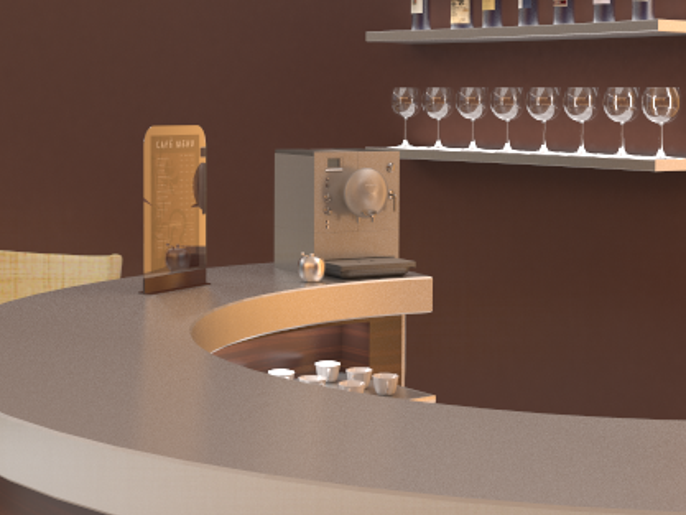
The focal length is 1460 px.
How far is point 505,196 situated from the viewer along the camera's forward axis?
17.1 feet

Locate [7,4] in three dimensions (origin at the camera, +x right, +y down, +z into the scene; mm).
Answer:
(-1501, -1135, 6535)

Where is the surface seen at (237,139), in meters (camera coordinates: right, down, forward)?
(-0.43, -0.49, 6.03)

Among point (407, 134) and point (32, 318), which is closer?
point (32, 318)

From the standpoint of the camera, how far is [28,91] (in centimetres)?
653

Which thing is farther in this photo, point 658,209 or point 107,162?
point 107,162

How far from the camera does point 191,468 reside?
77.0 inches

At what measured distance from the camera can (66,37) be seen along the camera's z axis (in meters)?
6.42

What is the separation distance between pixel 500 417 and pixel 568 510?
0.50 metres

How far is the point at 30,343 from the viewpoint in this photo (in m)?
2.90

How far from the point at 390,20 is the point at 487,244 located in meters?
0.95

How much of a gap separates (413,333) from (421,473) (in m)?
3.67

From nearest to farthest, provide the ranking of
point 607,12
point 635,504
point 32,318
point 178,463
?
1. point 635,504
2. point 178,463
3. point 32,318
4. point 607,12

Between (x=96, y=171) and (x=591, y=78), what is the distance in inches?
97.0

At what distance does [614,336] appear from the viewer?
4886 millimetres

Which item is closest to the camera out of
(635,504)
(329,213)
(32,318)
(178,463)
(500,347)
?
(635,504)

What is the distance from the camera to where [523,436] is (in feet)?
6.91

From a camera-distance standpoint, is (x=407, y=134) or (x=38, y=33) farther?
(x=38, y=33)

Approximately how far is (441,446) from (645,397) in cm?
289

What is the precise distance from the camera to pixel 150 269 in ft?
11.9

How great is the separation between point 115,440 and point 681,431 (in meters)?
0.82

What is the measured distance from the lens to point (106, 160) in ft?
20.9

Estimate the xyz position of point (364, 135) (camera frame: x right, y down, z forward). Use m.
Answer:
(0.08, -0.47, 5.65)
